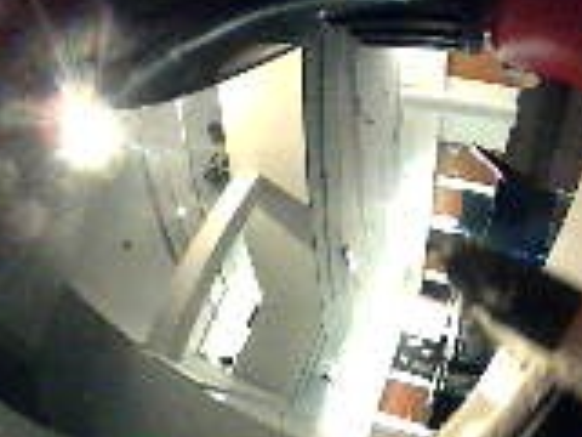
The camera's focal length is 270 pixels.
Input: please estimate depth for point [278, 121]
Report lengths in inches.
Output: around 140.3 inches
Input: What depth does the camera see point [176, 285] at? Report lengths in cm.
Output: around 328.6 centimetres
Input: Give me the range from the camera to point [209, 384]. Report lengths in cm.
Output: around 258.9 centimetres
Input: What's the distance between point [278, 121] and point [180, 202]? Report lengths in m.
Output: around 2.502 metres
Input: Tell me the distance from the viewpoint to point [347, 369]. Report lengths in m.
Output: around 4.737 metres
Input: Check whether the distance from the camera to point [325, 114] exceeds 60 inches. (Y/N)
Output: Y
